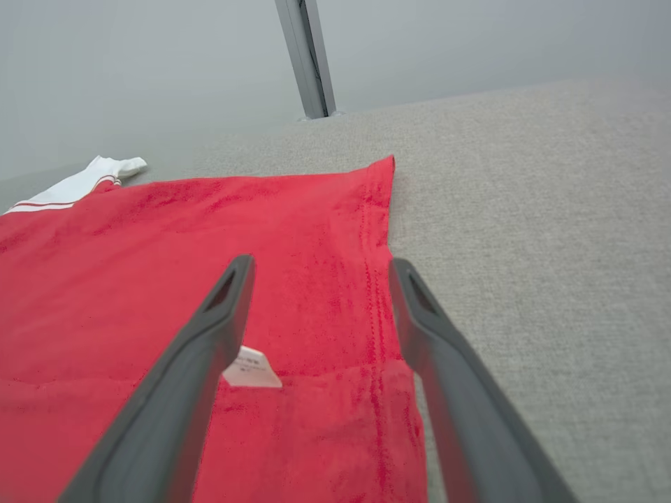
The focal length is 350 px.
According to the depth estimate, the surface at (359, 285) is 18.2 cm from the camera.
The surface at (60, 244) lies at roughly 27.5 cm from the camera.
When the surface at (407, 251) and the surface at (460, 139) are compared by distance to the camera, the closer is the surface at (407, 251).
